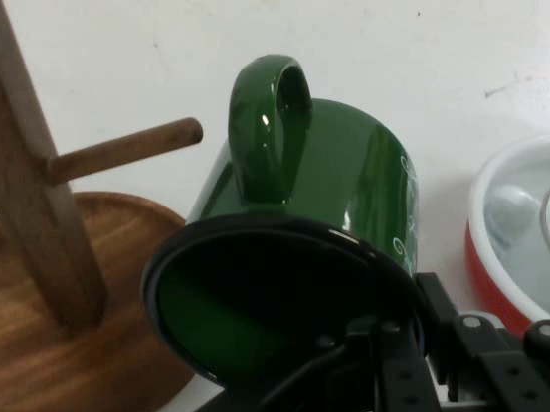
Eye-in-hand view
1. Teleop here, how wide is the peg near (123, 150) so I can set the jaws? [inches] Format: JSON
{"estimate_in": 0.4}
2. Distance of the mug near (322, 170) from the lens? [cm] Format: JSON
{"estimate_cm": 17.4}
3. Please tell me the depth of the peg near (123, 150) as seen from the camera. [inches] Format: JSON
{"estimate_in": 9.1}
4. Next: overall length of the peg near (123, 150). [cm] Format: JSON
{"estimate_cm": 6.7}
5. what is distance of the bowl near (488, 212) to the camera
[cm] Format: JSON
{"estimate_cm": 35.2}
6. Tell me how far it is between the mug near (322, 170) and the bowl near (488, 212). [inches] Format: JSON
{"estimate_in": 8.0}
